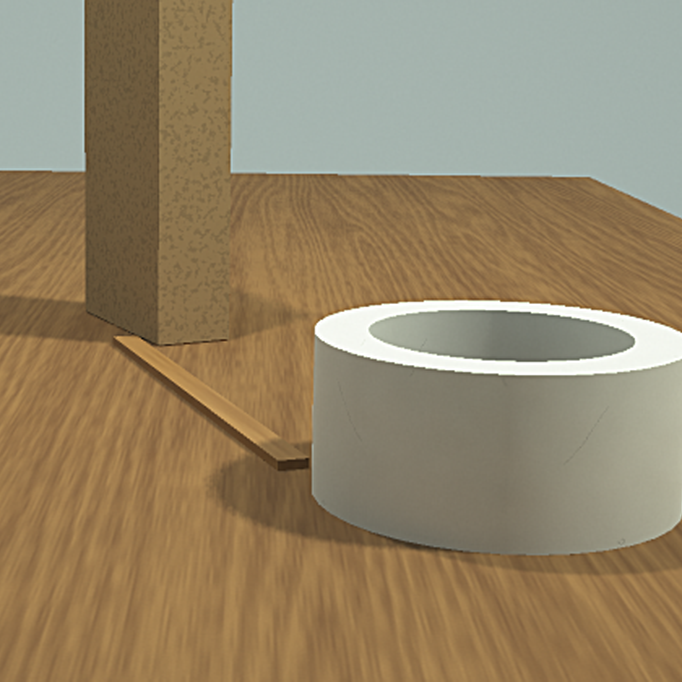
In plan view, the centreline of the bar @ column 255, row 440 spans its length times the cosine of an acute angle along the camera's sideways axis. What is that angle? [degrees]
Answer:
67
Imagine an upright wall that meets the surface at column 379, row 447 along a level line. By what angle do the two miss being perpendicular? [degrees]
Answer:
90
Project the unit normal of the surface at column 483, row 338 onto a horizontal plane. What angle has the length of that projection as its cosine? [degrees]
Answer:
0
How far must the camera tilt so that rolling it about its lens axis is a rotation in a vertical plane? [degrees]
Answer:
12
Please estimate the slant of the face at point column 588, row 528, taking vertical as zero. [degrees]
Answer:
0
